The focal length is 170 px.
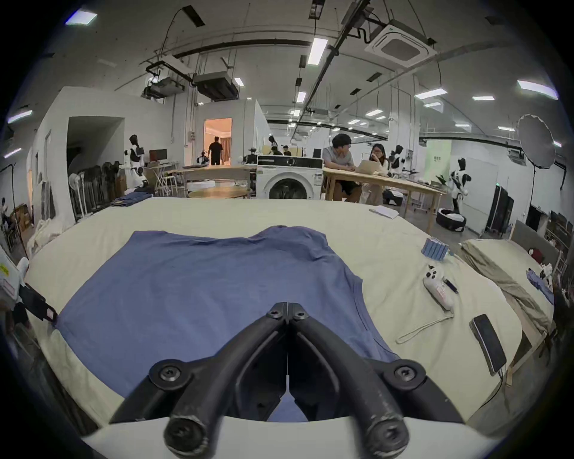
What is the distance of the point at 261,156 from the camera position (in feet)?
4.49

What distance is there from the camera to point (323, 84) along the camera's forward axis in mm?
6280

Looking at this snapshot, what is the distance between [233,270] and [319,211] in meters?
0.58

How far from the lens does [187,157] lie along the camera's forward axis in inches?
201.91

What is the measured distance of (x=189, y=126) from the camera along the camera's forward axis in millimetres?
4762

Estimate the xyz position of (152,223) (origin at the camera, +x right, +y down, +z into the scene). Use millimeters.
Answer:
(-565, -24, 567)

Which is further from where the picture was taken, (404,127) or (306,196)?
(404,127)

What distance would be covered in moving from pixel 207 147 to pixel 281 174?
19.666ft

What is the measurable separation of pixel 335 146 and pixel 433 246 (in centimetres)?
192.2

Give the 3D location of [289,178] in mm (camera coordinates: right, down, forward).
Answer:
(20, -447, 1454)

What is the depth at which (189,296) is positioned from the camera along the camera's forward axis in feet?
0.91

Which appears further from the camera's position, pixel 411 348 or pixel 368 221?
pixel 368 221

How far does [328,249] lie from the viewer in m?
0.45

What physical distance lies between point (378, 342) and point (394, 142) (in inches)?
280.45

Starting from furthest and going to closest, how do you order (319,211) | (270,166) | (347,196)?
(347,196), (270,166), (319,211)

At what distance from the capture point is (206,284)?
1.035 ft

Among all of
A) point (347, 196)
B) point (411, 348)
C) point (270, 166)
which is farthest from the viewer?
point (347, 196)

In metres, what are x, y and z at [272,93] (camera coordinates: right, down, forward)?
(-0.705, -6.474, 6.422)

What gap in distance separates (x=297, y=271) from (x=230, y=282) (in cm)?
15.0

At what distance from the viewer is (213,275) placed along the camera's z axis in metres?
0.34

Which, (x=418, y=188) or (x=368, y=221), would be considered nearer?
(x=368, y=221)

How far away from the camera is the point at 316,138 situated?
24.057 ft

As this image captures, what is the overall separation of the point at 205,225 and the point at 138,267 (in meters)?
0.31
